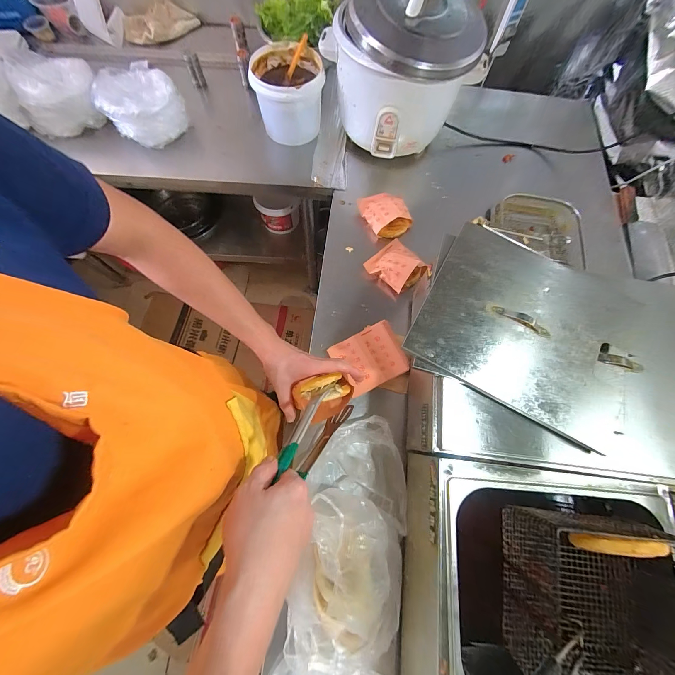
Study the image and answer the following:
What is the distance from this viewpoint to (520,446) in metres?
0.426

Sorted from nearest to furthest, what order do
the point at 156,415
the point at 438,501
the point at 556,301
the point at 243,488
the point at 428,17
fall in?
the point at 156,415
the point at 243,488
the point at 438,501
the point at 556,301
the point at 428,17

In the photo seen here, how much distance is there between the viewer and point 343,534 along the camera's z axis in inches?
17.54

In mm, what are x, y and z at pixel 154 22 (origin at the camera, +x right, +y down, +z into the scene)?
(-558, -964, 898)

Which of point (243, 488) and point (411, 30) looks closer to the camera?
point (243, 488)

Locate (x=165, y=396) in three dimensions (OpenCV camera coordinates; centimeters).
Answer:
(-14.7, 5.1, 25.0)

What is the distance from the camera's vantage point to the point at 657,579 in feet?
1.205

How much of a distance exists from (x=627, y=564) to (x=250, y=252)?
52.90 inches

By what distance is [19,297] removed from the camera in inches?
7.00

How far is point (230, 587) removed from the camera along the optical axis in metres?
0.208

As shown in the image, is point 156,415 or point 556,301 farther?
point 556,301

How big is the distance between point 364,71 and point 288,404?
0.690 metres

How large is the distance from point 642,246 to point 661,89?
14.88 inches

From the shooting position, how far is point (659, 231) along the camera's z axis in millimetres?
735

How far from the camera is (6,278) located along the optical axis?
174 mm

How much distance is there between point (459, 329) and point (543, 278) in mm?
164

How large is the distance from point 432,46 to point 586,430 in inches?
28.98

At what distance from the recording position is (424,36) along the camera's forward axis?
0.563 meters

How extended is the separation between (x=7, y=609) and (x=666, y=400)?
71.9 cm

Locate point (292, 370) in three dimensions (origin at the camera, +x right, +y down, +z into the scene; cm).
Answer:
(-7.1, 5.2, 47.1)

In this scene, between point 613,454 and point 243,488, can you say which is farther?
point 613,454

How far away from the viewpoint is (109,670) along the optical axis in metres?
1.018

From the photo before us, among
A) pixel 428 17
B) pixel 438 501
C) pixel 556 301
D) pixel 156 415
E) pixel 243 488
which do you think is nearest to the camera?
pixel 156 415
